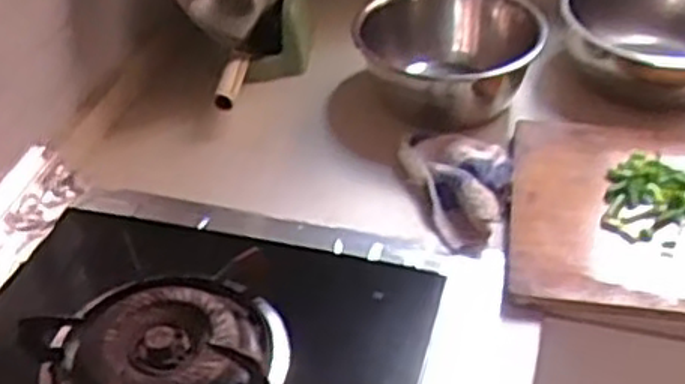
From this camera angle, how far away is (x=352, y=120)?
1053mm

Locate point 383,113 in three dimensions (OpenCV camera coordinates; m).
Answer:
(0.049, -0.094, 1.057)

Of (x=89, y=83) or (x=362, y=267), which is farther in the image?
(x=89, y=83)

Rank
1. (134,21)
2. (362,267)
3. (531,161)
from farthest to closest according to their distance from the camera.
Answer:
1. (134,21)
2. (531,161)
3. (362,267)

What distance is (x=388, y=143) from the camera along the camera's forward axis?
105.3cm

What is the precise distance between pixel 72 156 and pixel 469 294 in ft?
1.529

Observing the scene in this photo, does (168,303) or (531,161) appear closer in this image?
(168,303)

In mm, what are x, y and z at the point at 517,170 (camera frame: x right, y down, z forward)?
(186, -22, 931)

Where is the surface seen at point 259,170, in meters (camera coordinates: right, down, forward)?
(-0.092, -0.023, 0.956)

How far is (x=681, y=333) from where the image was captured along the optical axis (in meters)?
0.798

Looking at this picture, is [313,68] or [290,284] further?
[313,68]

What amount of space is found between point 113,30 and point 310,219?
0.361 m

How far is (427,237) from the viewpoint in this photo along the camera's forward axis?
2.839ft

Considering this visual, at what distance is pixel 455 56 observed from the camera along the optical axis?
108.9 centimetres

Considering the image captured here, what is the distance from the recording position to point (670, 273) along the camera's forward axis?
31.29 inches

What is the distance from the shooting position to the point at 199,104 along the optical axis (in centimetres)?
102.4

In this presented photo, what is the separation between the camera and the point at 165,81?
1.083 meters

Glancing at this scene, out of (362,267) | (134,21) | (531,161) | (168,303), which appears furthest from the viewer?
(134,21)

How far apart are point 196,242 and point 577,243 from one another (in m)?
0.378

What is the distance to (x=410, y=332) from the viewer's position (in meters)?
0.787

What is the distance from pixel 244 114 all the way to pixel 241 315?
32.0cm

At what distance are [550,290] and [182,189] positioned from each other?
414 mm

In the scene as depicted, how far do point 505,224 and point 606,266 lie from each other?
0.353 ft
